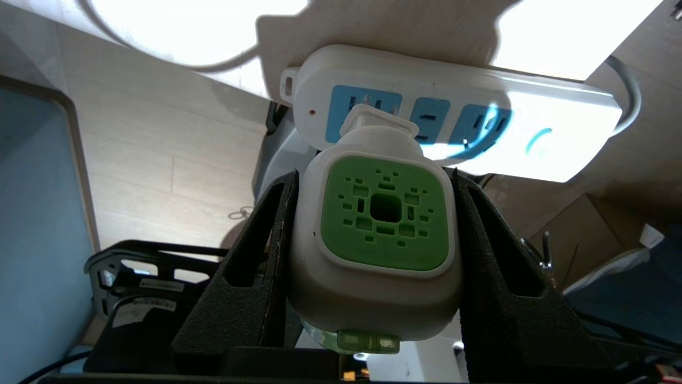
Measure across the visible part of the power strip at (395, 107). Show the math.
Actual span ~ 20.0 cm
Edges: (280, 89), (605, 141)
Span in the image = sqrt((605 - 280)**2 + (141 - 89)**2) = 329 px
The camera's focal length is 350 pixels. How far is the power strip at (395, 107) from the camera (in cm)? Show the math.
Depth = focal length * actual span / span in the image = 350 * 20.0 / 329 = 21.3 cm
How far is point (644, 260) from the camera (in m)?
0.938
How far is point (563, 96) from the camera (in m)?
0.190
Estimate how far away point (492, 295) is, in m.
0.077
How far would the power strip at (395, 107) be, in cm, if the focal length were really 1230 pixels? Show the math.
Depth = focal length * actual span / span in the image = 1230 * 20.0 / 329 = 74.8 cm
